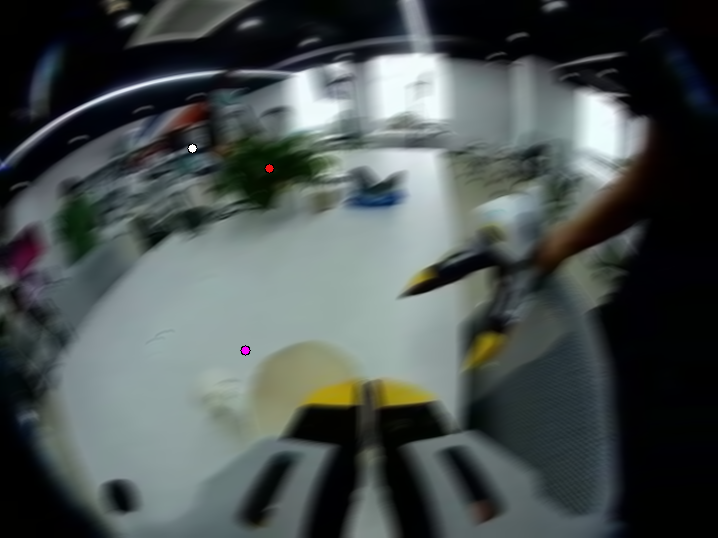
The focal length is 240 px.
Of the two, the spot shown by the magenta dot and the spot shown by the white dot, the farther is the spot shown by the white dot.
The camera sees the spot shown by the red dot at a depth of 0.64 m.
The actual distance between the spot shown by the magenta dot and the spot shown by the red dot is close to 0.53 m.
